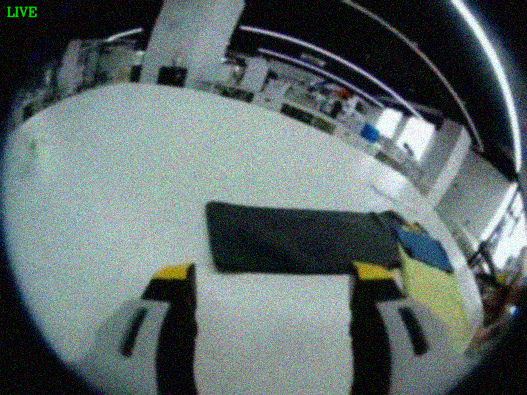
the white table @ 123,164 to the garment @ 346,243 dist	0.353 meters.
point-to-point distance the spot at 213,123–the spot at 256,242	0.387 meters.
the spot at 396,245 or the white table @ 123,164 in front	The white table @ 123,164.
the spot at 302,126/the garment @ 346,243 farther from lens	The spot at 302,126.
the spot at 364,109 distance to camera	4.475 meters.
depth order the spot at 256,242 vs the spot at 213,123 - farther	The spot at 213,123.
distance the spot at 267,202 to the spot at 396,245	0.268 meters.
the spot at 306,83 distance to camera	5.497 meters.
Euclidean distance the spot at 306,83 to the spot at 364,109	2.441 meters.
